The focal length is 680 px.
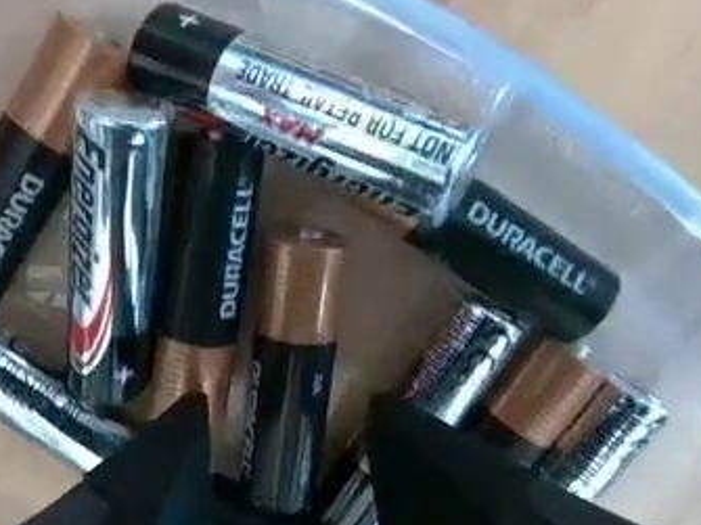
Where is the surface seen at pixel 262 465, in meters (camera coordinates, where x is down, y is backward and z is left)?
(0.032, -0.106, 0.014)

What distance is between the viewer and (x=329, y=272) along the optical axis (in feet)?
0.340

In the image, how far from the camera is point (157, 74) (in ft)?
0.317

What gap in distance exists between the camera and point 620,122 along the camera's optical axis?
12.2 cm

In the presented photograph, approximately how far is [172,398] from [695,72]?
10.1cm

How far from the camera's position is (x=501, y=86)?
0.387 ft

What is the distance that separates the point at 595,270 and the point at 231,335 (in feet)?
0.190

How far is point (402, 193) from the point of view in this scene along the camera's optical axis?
10.3 centimetres

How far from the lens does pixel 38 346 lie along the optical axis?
4.57 inches

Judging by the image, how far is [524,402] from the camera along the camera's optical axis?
0.385ft

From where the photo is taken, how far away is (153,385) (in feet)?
0.347

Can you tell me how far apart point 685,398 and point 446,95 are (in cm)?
7.0

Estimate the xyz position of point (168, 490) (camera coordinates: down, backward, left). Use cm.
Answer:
(2.4, -6.8, 1.9)

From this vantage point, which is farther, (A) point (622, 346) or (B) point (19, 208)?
(A) point (622, 346)

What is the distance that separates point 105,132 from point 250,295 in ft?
0.112

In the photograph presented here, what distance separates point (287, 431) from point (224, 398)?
12 millimetres

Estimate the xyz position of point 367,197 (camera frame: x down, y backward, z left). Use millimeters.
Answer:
(-10, -105, -2)

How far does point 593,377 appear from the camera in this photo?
0.119 metres

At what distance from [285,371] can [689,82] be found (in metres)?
0.082

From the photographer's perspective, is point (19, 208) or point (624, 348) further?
point (624, 348)
